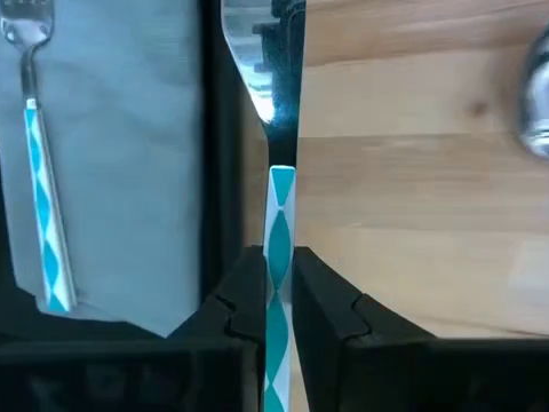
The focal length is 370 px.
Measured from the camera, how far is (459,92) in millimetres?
153

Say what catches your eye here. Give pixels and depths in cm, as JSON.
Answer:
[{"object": "teal-and-white-handled knife", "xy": [278, 235], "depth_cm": 10.4}]

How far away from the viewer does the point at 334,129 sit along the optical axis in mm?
167

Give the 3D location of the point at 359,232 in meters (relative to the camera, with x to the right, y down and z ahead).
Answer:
(0.040, 0.013, 0.180)

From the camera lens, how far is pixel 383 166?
6.61 inches

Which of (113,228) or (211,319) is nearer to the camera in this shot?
(211,319)

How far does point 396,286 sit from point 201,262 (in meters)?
0.098

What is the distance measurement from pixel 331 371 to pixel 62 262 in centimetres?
19.1

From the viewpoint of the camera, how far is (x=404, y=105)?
6.23 inches

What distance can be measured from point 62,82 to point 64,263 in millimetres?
101

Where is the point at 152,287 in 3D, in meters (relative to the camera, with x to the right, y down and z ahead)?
(-0.068, 0.045, 0.202)

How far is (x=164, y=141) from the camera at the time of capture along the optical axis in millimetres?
176

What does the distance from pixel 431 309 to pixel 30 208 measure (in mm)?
223

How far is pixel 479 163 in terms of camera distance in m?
0.160

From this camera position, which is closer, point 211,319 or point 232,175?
point 211,319

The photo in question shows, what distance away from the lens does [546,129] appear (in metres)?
0.141

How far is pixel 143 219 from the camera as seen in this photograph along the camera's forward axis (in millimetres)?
190

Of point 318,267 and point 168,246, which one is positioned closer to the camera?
point 318,267
